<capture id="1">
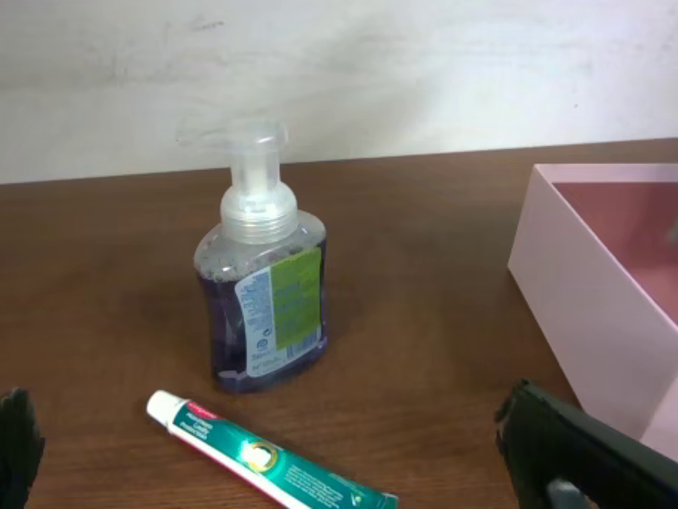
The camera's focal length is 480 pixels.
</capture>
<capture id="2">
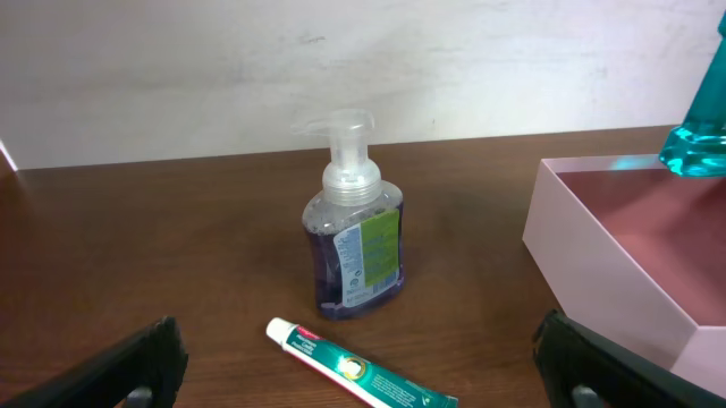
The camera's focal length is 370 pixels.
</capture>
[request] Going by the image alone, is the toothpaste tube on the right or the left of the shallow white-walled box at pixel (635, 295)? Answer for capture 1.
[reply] Left.
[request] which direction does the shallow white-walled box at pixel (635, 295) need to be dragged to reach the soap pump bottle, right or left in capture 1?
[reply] Left.
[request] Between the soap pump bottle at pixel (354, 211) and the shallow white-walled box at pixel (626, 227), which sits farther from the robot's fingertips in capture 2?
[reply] The shallow white-walled box.
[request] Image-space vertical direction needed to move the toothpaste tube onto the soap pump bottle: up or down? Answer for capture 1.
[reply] Up.
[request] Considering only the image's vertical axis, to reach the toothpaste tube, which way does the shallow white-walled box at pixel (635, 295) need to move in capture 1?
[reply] Down.
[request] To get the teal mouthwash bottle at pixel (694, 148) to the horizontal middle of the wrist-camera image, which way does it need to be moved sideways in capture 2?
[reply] Left.
